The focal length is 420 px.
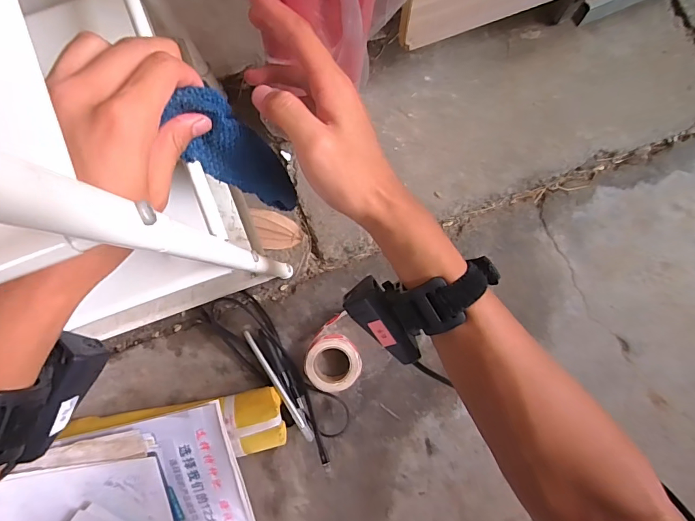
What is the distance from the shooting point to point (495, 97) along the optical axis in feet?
1.744

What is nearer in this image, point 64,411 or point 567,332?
point 64,411

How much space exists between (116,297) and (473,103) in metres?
0.461

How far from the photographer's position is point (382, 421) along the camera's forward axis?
507 millimetres

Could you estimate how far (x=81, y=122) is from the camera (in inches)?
7.63

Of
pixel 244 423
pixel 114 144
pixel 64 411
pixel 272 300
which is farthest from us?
pixel 272 300

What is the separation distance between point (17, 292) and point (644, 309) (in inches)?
24.08

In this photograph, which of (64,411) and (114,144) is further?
(64,411)

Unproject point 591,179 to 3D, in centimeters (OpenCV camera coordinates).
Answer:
(31.0, -10.3, 52.7)

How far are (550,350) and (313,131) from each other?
43.0 centimetres

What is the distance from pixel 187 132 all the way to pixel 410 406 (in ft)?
1.323

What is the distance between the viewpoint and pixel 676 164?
524mm

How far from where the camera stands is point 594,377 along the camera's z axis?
51.0 centimetres

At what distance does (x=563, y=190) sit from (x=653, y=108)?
15.4 cm

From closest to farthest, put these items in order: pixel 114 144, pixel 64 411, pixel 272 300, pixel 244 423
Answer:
pixel 114 144
pixel 64 411
pixel 244 423
pixel 272 300

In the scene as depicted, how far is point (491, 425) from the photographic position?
28.7 cm

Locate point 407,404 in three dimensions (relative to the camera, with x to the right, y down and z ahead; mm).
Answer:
(74, 177, 509)

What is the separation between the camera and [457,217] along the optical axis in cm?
51.9

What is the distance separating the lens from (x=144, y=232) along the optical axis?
0.148 m

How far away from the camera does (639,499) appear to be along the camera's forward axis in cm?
24.2

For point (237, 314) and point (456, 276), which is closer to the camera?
point (456, 276)

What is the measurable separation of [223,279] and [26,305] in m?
0.280

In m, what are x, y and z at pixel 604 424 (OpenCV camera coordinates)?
(0.165, 0.105, 0.267)
